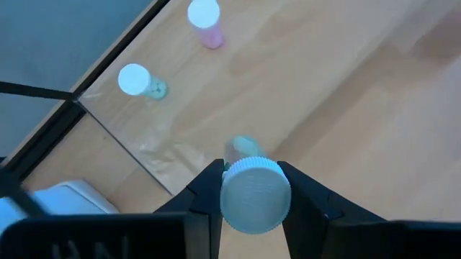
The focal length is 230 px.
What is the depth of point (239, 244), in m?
0.305
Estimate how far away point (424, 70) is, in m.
0.284
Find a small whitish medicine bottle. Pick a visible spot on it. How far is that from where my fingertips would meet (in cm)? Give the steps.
Where the fingertips would meet: at (254, 172), depth ~ 11.0 cm
Small whitish medicine bottle: at (138, 83), depth ~ 19.5 cm
Ahead = object depth - fingertip depth = 19.5 - 11.0 = 8.5 cm
Right of the fingertips ~ -8.9 cm
Down from the fingertips ~ -5.9 cm
Distance = sqrt(ahead**2 + right**2 + down**2) = sqrt(8.5**2 + (-8.9)**2 + (-5.9)**2) = 13.6 cm
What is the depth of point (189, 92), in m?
0.254
